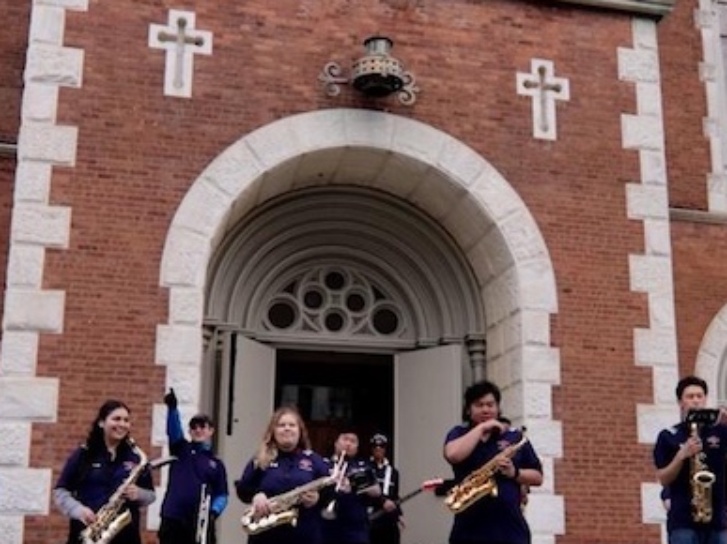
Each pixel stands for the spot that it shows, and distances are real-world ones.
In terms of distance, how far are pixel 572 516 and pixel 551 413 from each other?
36.9 inches

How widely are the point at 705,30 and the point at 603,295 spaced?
515cm

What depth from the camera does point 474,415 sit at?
5.88 m

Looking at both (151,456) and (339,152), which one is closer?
(151,456)

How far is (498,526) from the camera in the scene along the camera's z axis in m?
5.58

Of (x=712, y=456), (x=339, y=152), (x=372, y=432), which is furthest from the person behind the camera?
(x=372, y=432)

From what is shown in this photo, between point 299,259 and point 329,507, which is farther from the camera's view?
point 299,259

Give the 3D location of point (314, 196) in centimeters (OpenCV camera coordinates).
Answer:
(-50, -78, 1011)

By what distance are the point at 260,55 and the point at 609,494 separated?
203 inches

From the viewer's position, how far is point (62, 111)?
851cm

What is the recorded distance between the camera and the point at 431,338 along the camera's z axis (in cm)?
1031

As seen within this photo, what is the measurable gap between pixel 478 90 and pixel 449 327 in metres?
2.41

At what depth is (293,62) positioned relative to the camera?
9.23m

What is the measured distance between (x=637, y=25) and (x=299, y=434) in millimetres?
6436

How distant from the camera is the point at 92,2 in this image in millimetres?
8848

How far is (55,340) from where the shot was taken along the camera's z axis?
26.1 ft

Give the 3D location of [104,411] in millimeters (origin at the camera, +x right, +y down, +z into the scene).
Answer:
(-1525, 825, 5706)

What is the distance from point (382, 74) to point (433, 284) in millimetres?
2424

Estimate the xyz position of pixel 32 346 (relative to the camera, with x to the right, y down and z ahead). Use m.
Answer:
(-2.68, 0.61, 7.89)

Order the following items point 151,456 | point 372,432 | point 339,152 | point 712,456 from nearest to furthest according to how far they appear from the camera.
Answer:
point 712,456
point 151,456
point 339,152
point 372,432

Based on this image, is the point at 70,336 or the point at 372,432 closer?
the point at 70,336

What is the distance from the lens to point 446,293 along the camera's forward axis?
10288 mm

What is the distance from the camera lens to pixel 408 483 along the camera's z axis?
9985 mm
